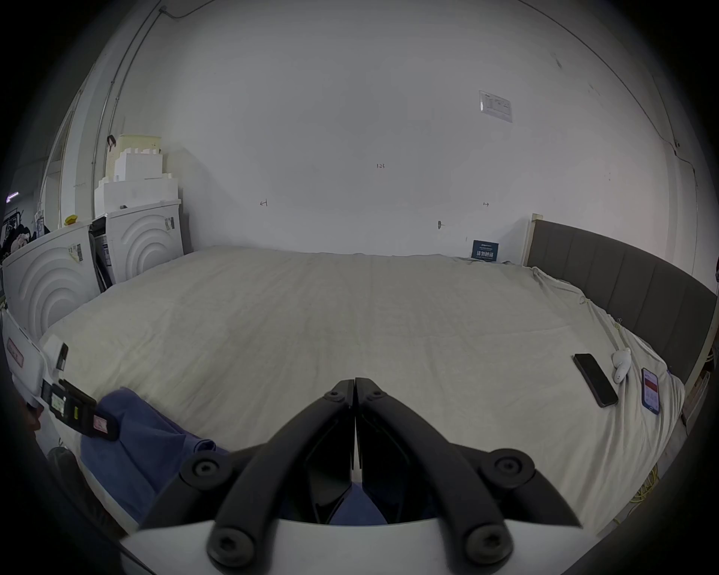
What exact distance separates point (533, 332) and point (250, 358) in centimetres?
62.7

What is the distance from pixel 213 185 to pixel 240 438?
1406mm

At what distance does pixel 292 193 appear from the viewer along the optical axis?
1.051 meters

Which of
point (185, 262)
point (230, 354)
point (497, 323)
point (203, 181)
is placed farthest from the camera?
point (203, 181)

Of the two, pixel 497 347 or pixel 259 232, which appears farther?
pixel 259 232

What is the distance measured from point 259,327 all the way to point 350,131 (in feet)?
3.401

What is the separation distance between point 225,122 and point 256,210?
0.642 meters

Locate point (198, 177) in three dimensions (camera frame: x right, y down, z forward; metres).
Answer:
(-1.054, -0.724, 1.004)

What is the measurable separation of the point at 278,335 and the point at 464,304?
482mm

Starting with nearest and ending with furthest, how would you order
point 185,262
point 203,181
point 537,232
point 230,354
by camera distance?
point 230,354, point 185,262, point 537,232, point 203,181

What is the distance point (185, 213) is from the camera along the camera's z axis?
1094mm

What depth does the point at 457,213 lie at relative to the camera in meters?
1.046

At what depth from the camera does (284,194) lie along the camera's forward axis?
105.2 cm

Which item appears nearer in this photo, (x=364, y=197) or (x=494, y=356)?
(x=494, y=356)

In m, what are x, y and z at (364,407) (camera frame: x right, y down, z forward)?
(0.002, 0.048, 0.077)

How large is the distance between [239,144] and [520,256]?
6.061 ft

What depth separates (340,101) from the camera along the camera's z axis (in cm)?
83.9

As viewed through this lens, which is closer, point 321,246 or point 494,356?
point 494,356

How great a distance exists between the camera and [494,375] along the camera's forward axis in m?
0.306

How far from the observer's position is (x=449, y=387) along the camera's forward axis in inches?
11.42

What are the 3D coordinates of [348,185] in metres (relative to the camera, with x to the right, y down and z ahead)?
(-0.061, -0.532, 1.027)

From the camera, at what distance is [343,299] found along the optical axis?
1.813 feet

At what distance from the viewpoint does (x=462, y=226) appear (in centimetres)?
107.1
